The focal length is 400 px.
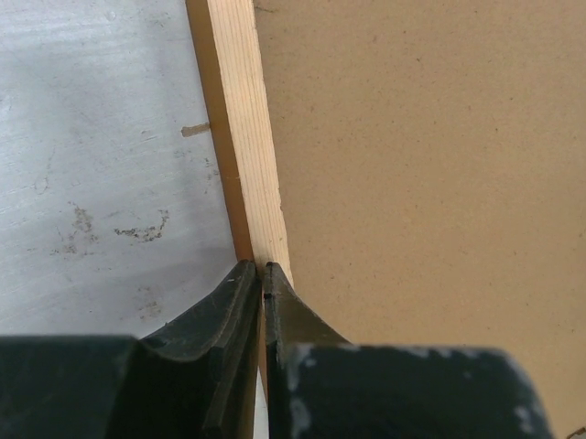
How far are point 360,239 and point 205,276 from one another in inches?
2.86

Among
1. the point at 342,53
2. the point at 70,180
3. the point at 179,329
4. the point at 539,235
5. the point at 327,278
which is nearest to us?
the point at 179,329

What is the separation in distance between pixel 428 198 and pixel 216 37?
123mm

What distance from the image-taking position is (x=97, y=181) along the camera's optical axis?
13.0cm

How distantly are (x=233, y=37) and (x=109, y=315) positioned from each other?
108 millimetres

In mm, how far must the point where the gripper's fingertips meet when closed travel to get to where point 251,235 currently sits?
14

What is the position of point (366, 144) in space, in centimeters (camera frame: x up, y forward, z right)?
(3.2, 17.4, 3.2)

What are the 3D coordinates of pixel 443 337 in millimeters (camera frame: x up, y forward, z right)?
(-66, 223, 83)

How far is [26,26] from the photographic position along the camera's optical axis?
0.11 m

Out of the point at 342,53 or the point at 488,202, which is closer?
the point at 342,53

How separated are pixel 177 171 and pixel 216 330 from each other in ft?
0.26

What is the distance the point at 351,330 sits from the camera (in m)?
0.20

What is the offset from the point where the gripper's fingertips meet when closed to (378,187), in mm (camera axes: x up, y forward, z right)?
(33, 33, 51)

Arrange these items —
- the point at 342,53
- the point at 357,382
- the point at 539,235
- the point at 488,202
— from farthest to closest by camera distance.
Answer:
the point at 539,235 > the point at 488,202 > the point at 342,53 > the point at 357,382

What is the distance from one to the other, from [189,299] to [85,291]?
0.130ft

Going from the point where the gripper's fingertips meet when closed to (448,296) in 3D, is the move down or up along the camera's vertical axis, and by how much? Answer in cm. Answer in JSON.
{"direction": "down", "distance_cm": 2.3}

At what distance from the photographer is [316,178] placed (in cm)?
16.8

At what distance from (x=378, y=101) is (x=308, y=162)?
41 mm

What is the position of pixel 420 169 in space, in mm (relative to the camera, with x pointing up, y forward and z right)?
(23, 189, 60)

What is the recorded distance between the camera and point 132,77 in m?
0.13

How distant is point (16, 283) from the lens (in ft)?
0.41

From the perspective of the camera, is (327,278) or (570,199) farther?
(570,199)

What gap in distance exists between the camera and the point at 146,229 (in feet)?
0.47

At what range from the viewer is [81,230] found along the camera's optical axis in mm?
132

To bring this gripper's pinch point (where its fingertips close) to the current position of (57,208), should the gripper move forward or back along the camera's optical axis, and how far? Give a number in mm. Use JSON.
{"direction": "back", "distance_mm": 23}

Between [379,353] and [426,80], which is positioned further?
[426,80]

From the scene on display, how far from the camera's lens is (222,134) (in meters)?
0.14
